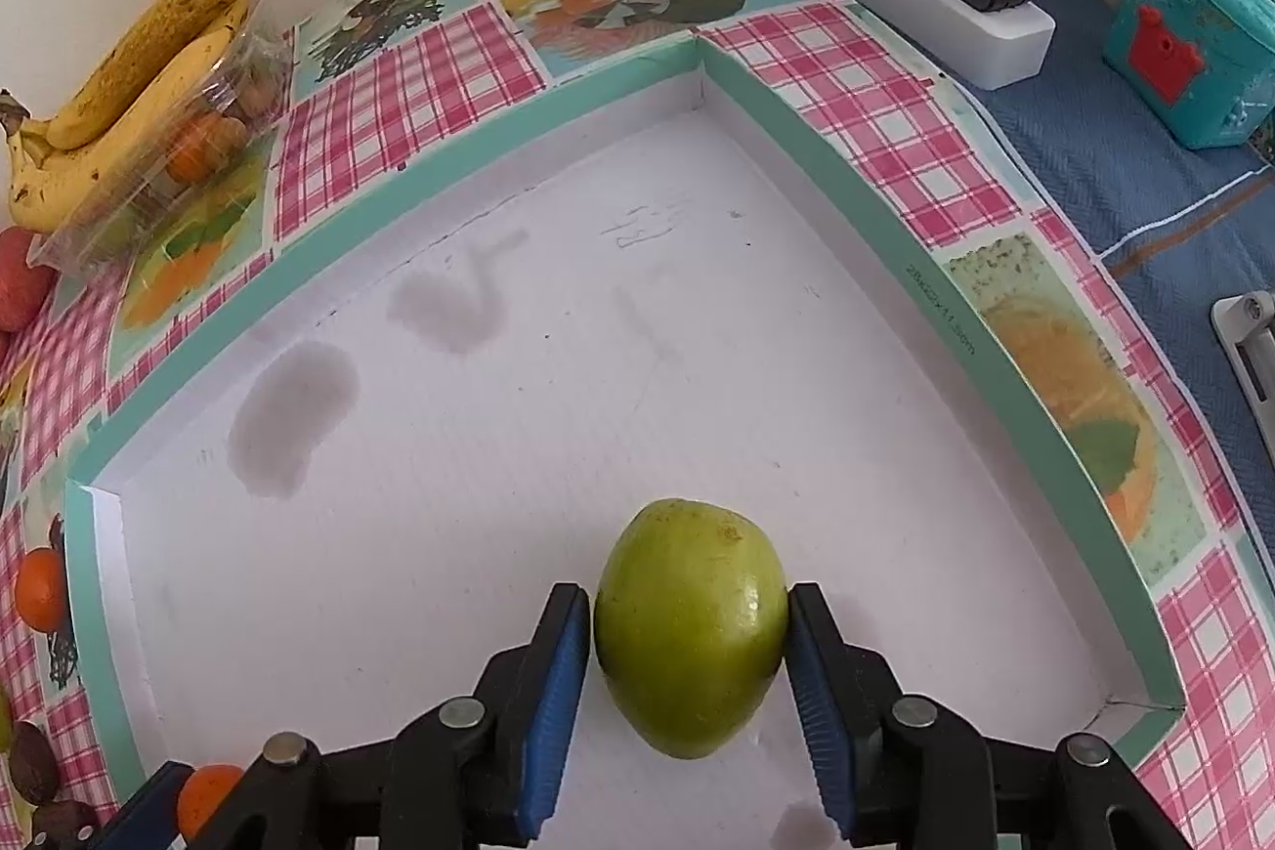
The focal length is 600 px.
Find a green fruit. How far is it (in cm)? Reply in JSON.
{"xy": [690, 638], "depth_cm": 10.0}
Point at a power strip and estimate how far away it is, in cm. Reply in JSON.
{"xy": [934, 3], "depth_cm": 17.6}
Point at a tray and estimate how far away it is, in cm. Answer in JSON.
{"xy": [587, 382], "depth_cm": 15.9}
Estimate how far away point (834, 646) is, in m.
0.091
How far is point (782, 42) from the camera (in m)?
0.189
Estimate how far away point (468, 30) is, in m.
0.230
